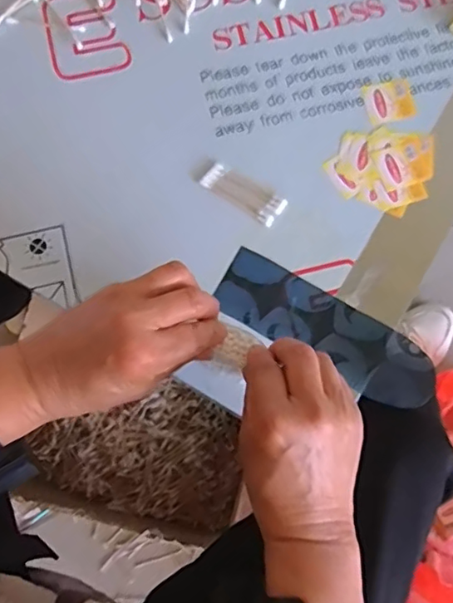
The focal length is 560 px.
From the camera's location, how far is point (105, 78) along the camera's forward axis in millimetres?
518

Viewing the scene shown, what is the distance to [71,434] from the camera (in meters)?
0.840

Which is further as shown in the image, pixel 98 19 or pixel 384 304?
pixel 98 19

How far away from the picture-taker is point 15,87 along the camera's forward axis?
0.513 meters

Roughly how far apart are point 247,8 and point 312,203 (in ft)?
0.671

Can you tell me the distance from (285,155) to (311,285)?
0.393ft

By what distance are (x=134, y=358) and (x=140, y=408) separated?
21.14 inches

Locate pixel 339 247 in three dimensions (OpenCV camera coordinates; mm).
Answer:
(97, -47, 478)

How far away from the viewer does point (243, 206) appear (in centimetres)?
48.5

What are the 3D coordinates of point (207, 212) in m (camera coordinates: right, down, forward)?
(-0.016, -0.077, 0.485)

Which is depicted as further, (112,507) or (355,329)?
(112,507)

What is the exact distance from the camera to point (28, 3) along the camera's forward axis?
0.529 metres

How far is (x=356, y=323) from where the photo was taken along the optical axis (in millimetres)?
463

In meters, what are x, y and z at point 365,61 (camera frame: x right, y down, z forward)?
(0.130, -0.223, 0.520)

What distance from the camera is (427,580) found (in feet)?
2.251

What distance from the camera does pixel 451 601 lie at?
0.665 metres

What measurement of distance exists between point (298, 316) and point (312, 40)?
0.878 ft

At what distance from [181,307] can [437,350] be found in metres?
0.645

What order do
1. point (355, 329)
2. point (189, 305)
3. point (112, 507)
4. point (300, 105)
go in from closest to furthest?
point (189, 305), point (355, 329), point (300, 105), point (112, 507)

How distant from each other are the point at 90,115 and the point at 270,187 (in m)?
0.176

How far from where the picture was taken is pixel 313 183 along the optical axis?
49.1 cm

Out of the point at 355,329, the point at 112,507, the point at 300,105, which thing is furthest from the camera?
the point at 112,507

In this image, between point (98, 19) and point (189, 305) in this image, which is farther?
point (98, 19)
